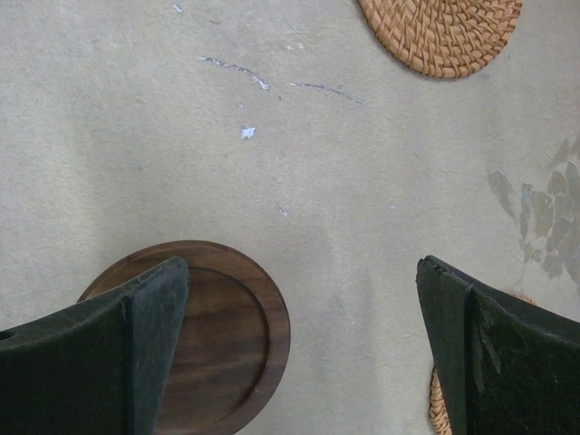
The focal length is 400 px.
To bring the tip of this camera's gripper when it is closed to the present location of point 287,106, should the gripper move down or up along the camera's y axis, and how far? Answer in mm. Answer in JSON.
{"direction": "up", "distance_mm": 66}

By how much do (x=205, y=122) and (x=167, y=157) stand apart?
0.021 metres

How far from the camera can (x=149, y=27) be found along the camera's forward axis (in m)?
0.151

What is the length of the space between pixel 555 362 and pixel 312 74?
0.146m

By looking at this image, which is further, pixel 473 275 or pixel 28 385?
pixel 473 275

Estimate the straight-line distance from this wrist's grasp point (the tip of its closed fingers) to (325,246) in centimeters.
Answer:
3.8

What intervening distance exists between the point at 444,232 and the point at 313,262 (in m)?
0.078

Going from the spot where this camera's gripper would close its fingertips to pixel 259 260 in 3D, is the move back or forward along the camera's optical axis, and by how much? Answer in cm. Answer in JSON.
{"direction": "forward", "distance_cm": 2.4}

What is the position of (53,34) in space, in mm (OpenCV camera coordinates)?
(-82, -64, 140)

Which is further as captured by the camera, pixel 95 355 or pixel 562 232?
pixel 562 232

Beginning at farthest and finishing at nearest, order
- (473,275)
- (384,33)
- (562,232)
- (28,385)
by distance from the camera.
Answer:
(562,232)
(473,275)
(384,33)
(28,385)

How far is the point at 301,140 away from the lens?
0.578 feet

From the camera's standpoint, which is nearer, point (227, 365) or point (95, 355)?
point (95, 355)

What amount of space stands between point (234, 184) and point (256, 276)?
0.040 m

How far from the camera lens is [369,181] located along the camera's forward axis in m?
0.190

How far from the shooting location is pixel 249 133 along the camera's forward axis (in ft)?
0.550

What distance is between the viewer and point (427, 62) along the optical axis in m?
0.192

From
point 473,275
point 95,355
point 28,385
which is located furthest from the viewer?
point 473,275

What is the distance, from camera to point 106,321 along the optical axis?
0.298 ft

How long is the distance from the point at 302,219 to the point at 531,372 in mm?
118

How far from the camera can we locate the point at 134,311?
0.342ft

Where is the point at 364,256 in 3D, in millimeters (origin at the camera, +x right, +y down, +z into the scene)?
(37, 19, 193)

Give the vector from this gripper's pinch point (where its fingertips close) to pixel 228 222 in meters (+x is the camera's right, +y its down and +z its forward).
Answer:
(-0.030, -0.016, 0.018)

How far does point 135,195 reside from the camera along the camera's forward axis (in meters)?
0.154

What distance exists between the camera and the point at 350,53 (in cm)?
18.1

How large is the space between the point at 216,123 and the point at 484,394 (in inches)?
5.20

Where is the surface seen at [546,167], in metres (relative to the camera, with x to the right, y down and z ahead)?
(0.157, -0.031, 0.233)
